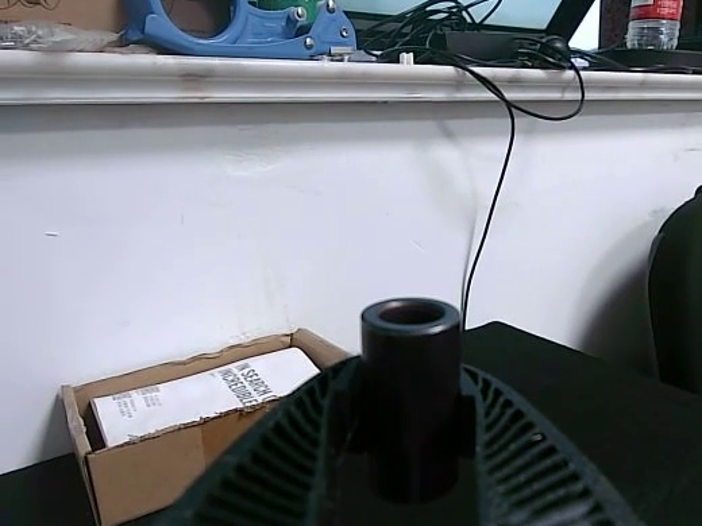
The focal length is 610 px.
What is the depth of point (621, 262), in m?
0.854
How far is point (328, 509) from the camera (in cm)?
9.5
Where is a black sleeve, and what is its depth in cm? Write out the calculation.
Location: (409, 362)
Opposite edges: (405, 502), (411, 299)
Apparent size = sqrt((411 - 405)**2 + (502 - 299)**2) = 203 px
True size ~ 4.1 cm
Depth = focal length * true size / apparent size = 610 * 4.1 / 203 = 12.3 cm
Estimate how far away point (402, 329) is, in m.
0.114
